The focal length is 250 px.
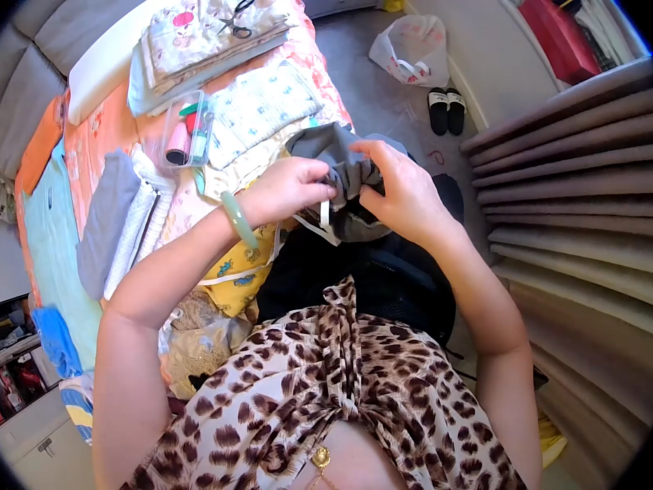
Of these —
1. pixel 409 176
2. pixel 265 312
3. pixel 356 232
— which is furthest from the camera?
pixel 265 312

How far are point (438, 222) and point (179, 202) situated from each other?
518 millimetres

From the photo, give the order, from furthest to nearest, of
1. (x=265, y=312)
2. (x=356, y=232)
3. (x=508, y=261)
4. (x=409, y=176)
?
(x=508, y=261) → (x=265, y=312) → (x=356, y=232) → (x=409, y=176)

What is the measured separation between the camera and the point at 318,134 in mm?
424

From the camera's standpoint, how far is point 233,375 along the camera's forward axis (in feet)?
0.699

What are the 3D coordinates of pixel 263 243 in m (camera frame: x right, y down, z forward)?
(-0.125, -0.004, 0.488)

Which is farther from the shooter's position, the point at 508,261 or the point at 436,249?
the point at 508,261

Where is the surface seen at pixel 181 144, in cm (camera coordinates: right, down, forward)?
(-28.3, -19.7, 40.3)

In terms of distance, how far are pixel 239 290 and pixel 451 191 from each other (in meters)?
0.537

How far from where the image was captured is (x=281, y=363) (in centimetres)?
23.4

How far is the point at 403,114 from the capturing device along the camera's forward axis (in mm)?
984

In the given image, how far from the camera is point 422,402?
19.5cm

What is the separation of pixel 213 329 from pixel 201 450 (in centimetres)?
37.5

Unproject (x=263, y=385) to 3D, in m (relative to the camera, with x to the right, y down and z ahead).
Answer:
(-0.058, 0.131, 0.201)

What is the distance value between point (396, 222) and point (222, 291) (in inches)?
15.10

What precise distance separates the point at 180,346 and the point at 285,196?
1.564ft

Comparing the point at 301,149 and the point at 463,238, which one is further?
the point at 301,149

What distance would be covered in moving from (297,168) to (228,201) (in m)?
0.083

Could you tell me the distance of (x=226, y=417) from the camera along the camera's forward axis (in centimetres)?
16.1

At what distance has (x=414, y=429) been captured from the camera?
0.530 feet

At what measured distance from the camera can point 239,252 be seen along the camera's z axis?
1.601 ft

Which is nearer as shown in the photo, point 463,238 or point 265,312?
point 463,238

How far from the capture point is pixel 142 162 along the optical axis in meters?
0.459
